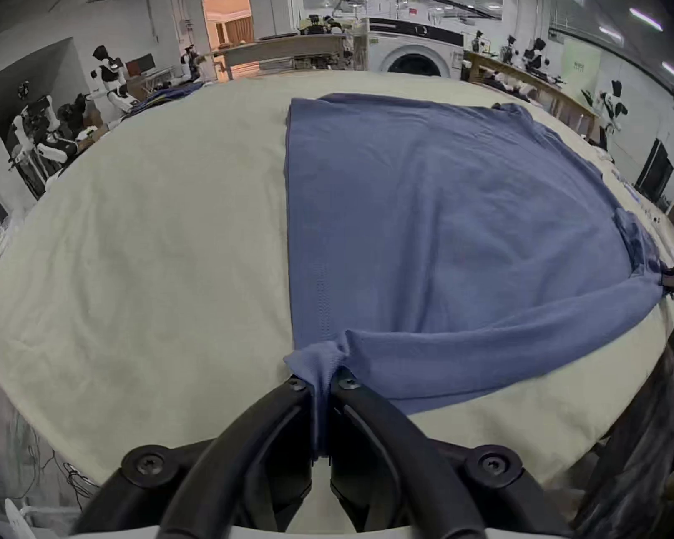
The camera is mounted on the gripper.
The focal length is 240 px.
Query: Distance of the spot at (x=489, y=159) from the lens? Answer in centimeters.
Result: Somewhere near 24.0 cm.
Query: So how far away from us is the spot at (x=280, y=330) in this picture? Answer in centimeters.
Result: It's about 12.0 cm away.
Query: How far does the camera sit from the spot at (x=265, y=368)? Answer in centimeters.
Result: Estimated at 10.7 cm.
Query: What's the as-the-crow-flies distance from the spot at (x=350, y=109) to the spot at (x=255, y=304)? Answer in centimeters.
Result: Straight line: 31.0 cm.
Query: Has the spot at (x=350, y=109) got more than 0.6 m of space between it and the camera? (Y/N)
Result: N
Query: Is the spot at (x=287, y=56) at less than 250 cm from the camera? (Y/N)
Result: Y
